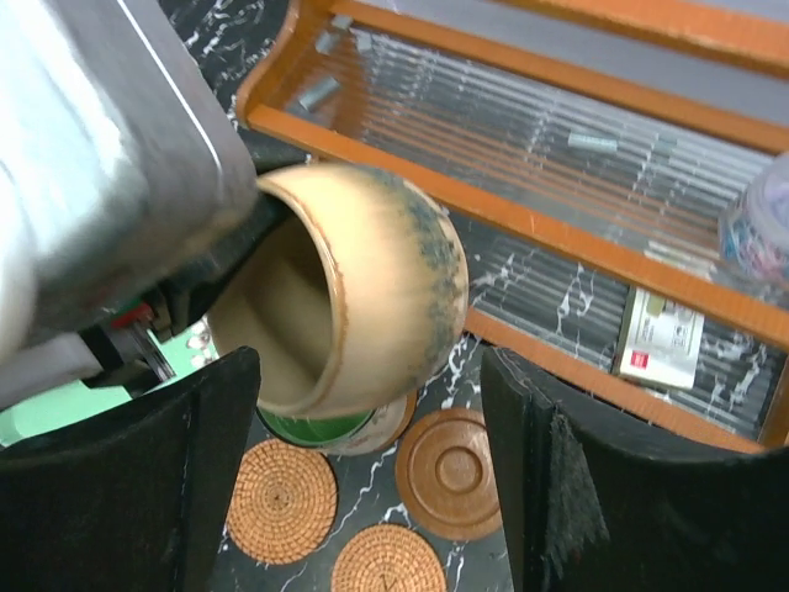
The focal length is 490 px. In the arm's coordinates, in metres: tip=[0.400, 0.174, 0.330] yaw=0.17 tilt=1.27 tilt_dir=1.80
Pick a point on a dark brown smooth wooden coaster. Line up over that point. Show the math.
Dark brown smooth wooden coaster: pixel (445, 468)
Where the gripper would land: (369, 355)
Offset right in the picture ≈ 0.004 m
Offset up in the picture ≈ -0.017 m
Picture right, in the arm's axes = (cos(yaw), sin(yaw)) = (cos(0.17), sin(0.17)) = (0.986, 0.169)
Picture up, in the arm's axes = (-sin(yaw), cos(yaw)) = (-0.169, 0.986)
Move = offset right × picture right + offset up × picture up = 0.004 × (0.986, 0.169) + (-0.017) × (-0.169, 0.986) = (0.007, -0.016) m
Target = tip + move = (0.400, 0.174) + (0.007, -0.016) = (0.407, 0.158) m
Distance to move = √(0.007² + (-0.016)²) = 0.017 m
Lined up before moving (within 0.02 m)? 0.017 < 0.02, so yes
